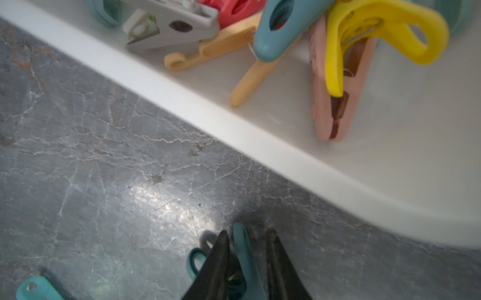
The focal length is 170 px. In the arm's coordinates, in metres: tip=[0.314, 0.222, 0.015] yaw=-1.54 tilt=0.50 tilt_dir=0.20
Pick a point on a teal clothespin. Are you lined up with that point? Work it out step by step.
Teal clothespin: pixel (242, 249)
Where the gripper would land: (244, 242)
Offset right in the image ~ -0.001 m
Offset up in the image ~ -0.002 m
Image right, in the arm's axes = (cos(yaw), sin(yaw)) = (cos(-1.54), sin(-1.54)) = (0.031, -1.000)
Image up, in the arm's axes = (-sin(yaw), cos(yaw)) = (1.000, 0.031)
Move = offset right * image right + offset up * image up = -0.001 * (0.031, -1.000) + (-0.002) * (1.000, 0.031) = (-0.002, 0.001) m
New position = tip + move = (0.314, 0.222) + (-0.002, 0.001) = (0.312, 0.223) m
Length of the move = sqrt((-0.002)**2 + 0.001**2) = 0.002 m
Lined up (within 0.02 m)? 0.002 < 0.02, so yes
